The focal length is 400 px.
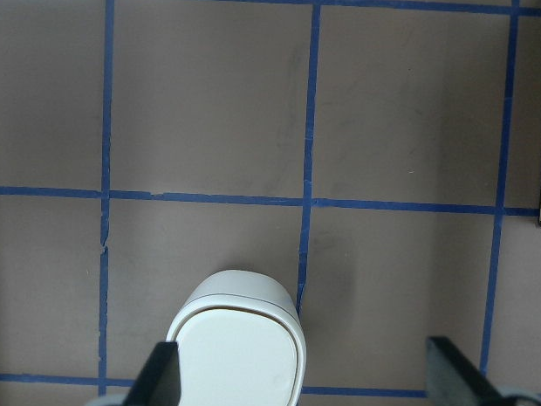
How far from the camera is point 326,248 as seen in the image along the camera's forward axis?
49.5 centimetres

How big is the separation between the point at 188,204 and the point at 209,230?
0.041 metres

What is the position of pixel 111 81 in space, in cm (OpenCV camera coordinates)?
(-18.6, -14.2, 47.1)

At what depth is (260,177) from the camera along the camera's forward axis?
486mm

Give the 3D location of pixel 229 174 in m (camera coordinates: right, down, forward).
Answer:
(-0.050, -0.035, 0.485)

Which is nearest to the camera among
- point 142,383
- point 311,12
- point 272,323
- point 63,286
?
point 142,383

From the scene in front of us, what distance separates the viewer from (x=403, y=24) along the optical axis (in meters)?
0.468

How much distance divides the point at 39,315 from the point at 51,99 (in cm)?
26.5

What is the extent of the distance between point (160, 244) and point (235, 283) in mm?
122

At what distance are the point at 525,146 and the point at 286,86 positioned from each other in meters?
0.297

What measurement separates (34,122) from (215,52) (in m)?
0.229

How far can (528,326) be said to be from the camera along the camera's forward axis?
50.5 cm

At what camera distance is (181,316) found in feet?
1.200

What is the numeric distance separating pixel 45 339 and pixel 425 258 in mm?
482

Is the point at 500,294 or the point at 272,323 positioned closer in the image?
the point at 272,323

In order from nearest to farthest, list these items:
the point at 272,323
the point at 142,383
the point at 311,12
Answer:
the point at 142,383 → the point at 272,323 → the point at 311,12

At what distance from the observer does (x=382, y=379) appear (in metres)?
0.511

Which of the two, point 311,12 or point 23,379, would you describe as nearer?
point 311,12

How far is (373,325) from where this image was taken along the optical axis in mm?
504

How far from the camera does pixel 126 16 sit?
465mm

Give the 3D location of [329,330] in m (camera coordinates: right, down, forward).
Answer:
(0.074, 0.159, 0.505)

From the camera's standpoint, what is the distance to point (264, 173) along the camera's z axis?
48.5 cm

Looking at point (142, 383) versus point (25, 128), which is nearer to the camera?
point (142, 383)
